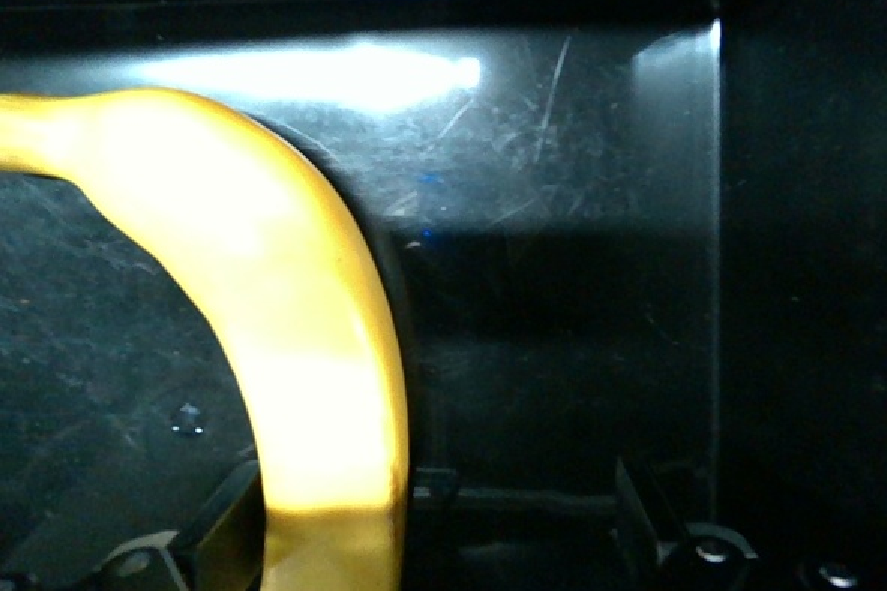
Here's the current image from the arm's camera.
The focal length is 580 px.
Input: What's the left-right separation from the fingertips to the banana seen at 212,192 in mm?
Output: I'd say 47 millimeters left.
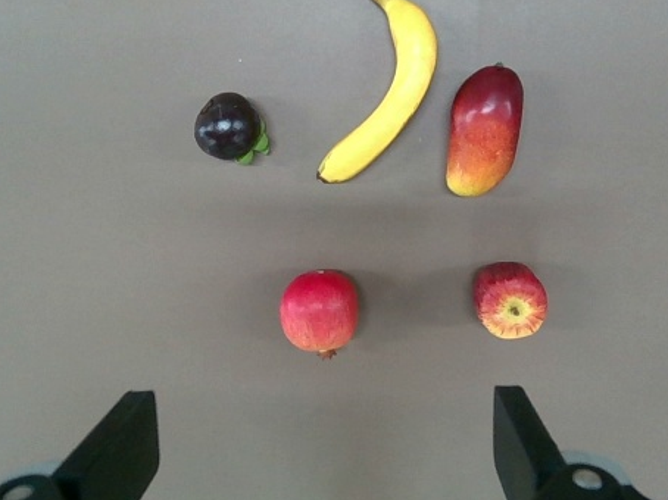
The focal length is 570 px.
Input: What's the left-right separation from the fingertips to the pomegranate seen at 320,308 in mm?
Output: I'd say 32 millimeters left.
